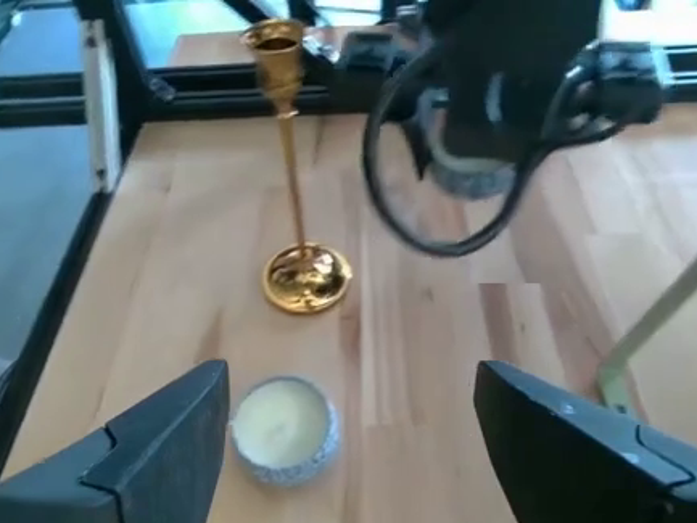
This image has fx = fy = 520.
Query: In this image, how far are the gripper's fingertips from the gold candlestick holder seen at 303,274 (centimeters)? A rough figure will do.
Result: 28
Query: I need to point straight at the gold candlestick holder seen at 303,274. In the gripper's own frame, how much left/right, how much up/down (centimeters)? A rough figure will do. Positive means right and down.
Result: (-2, 7)
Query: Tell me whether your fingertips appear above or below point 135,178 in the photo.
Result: below
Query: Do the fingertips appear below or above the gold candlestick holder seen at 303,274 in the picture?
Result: below
